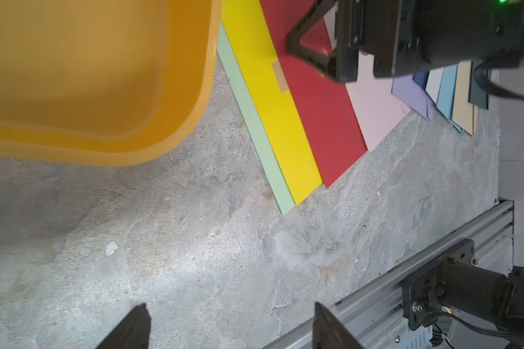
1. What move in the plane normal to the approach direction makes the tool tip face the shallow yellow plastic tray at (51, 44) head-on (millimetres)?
108 to the left and 85 up
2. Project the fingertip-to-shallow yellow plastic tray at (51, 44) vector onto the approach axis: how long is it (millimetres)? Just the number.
101
